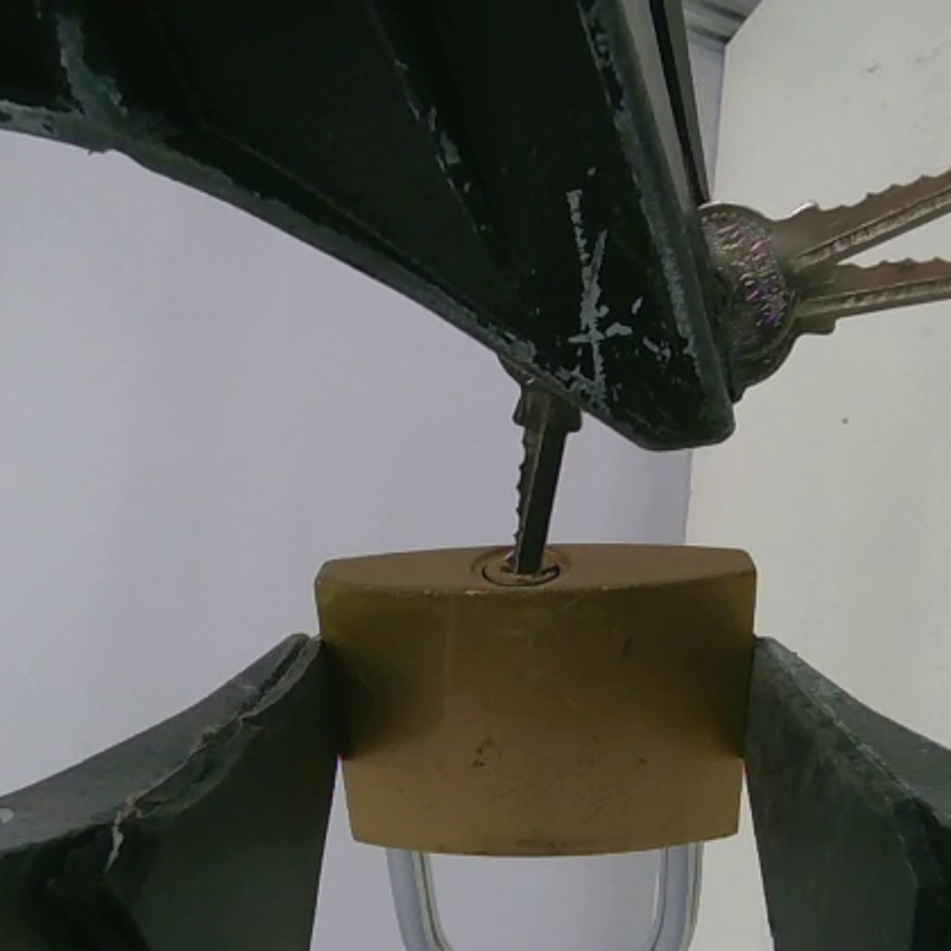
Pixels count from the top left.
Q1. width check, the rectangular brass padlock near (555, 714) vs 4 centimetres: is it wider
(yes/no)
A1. Yes.

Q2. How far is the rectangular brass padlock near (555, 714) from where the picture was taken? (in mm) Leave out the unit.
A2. 134

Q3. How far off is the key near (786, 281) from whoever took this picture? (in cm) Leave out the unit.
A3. 11.0

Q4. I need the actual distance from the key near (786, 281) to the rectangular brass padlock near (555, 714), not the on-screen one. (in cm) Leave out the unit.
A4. 6.9

